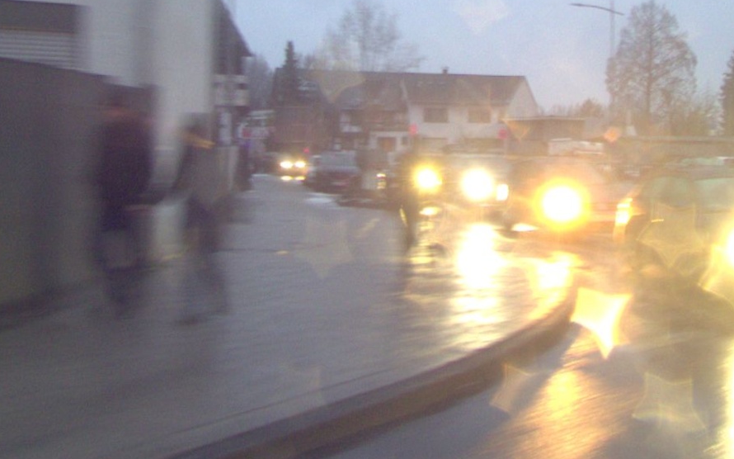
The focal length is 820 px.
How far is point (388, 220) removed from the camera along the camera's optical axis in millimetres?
9062

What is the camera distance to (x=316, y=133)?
160ft

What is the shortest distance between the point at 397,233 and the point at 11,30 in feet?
15.7

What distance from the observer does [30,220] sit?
21.6 feet

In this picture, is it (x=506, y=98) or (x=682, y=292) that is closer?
(x=682, y=292)

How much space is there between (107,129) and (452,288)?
392cm

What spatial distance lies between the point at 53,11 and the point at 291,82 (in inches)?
2735

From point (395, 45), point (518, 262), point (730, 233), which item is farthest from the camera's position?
point (395, 45)

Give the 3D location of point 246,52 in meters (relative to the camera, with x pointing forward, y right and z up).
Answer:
(36.51, -5.46, 7.71)

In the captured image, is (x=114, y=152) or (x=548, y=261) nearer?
(x=114, y=152)

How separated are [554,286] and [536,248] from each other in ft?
15.7

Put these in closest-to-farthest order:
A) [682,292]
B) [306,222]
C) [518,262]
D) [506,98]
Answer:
[682,292] < [518,262] < [306,222] < [506,98]

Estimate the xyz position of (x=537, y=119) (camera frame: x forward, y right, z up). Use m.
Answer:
(75.31, 15.82, 9.85)

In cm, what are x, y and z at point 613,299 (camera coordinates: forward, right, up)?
(911, 271, -72)

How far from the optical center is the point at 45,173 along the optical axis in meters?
6.72

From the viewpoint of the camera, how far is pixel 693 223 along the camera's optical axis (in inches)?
374

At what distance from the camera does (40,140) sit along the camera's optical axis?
21.9 feet

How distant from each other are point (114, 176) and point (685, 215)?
664 centimetres

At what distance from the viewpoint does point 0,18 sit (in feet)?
29.0

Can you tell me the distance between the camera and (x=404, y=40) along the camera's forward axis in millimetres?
24075

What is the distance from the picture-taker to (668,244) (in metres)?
10.1

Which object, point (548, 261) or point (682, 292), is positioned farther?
point (548, 261)

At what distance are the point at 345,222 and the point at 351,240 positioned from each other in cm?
412
